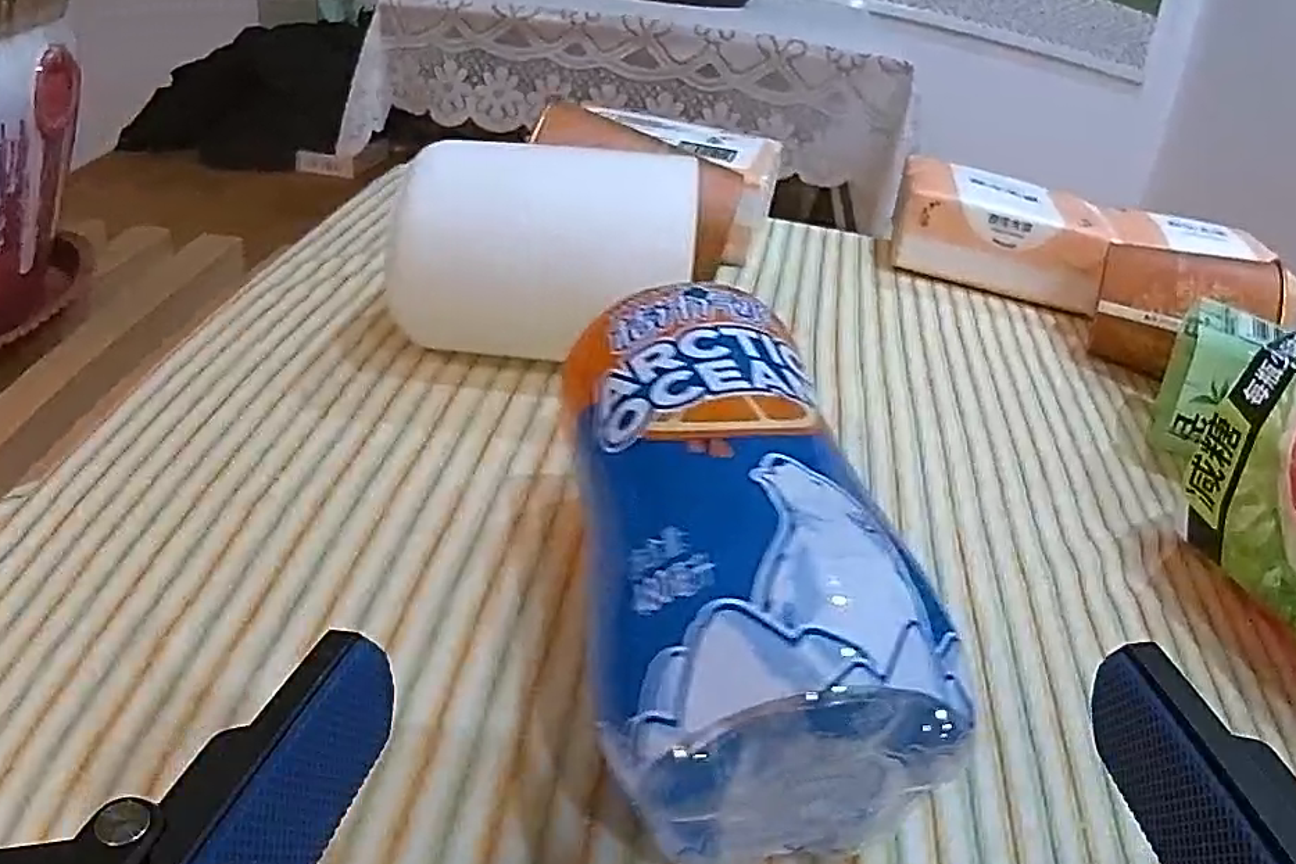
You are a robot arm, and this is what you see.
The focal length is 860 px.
Coming at the blue bottle @ 755,595 from the same side as the white cup @ 547,248: is that the right or left in the camera image?
left
With x set to the white cup @ 547,248's center column, would img[:, :x] contain the blue bottle @ 755,595's center?
no
If you slide a sheet of paper up over the printed photo from its bottom edge, which of the white cup @ 547,248 or the blue bottle @ 755,595 gets hidden first?
the blue bottle
Would the white cup @ 547,248 need a longer hook than the blue bottle @ 755,595 to pull it in to the camera?
yes
Would a camera move just long enough to touch the blue bottle @ 755,595 be too short to touch the white cup @ 547,248?
yes
If the image is revealed gradually from the bottom up, which of the blue bottle @ 755,595 or the white cup @ 547,248 appears last?
the white cup
